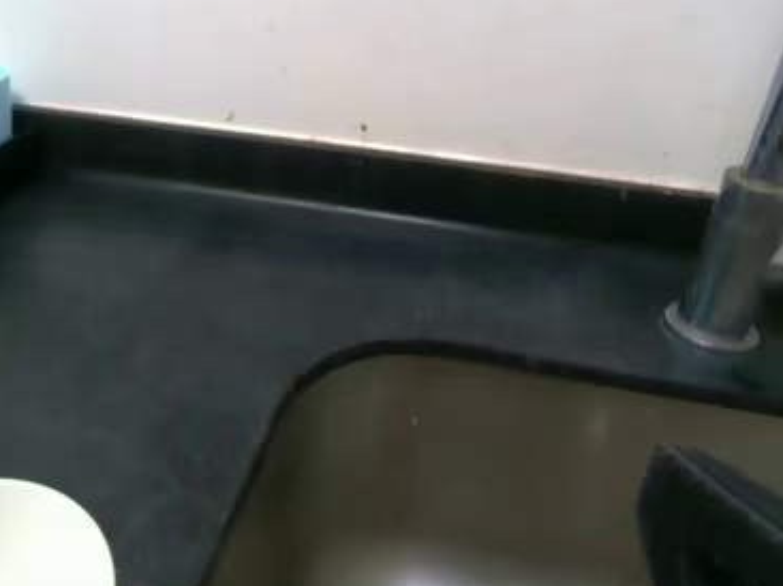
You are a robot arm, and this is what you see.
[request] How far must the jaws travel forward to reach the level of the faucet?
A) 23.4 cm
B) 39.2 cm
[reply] A
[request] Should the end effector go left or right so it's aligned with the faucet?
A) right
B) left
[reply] A
